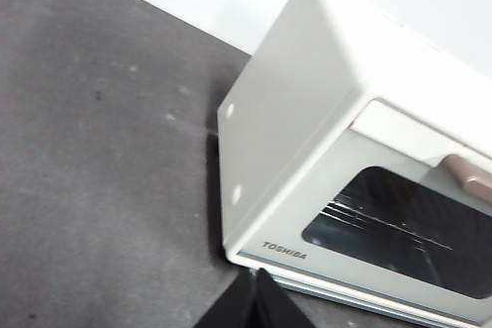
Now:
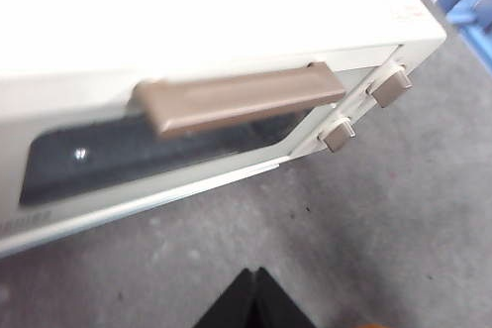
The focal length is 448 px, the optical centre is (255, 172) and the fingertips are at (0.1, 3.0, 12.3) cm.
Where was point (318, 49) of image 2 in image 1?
out of view
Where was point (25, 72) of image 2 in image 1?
[409, 107]
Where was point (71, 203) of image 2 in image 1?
[323, 258]
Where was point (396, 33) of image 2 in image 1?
out of view
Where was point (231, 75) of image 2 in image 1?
out of view
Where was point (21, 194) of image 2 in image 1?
[310, 223]
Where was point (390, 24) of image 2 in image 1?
out of view
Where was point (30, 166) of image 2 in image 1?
[338, 195]
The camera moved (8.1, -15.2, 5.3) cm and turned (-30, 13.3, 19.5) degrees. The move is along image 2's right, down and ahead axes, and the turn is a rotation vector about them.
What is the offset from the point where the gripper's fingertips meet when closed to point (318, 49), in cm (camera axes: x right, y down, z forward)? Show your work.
In image 1: out of view, so can't triangulate
Depth by eye ~ 27.7 cm
Right of the camera = (x - centre x) * depth / focal length = (318 - 255) * 27.7 / 448 = 3.9 cm
Down from the camera = (y - centre y) * depth / focal length = (49 - 172) * 27.7 / 448 = -7.6 cm
Offset = (right, down, depth) - fingertips = (3.9, -7.6, 27.7) - (0.1, 3.0, 12.3) = (3.8, -10.6, 15.4) cm
Between the fingers? no
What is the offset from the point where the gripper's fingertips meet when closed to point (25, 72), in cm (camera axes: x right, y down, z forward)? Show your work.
In image 1: (409, 107)
Lens distortion: small
With the camera's turn undone = (409, 107) rotated by (30, -13.3, -19.5) degrees = (242, -212)
Parallax in y = -212 - 72 = -284 px
Pixels from centre = -212 - 172 = -384 px
Depth = (focal length * move down - pixels from centre * move ahead) / parallax = (448 * (-15.2) - (-384) * 5.3) / (-284) = (-6809.6 - (-2035.2)) / (-284) = -4774.4 / (-284) = 16.8 cm
Right of the camera = (x - centre x) * depth / focal length = (25 - 255) * 16.8 / 448 = -8.6 cm
Down from the camera = (y - centre y) * depth / focal length = (72 - 172) * 16.8 / 448 = -3.8 cm
Offset = (right, down, depth) - fingertips = (-8.6, -3.8, 16.8) - (0.1, 3.0, 12.3) = (-8.7, -6.8, 4.5) cm
Between the fingers? no
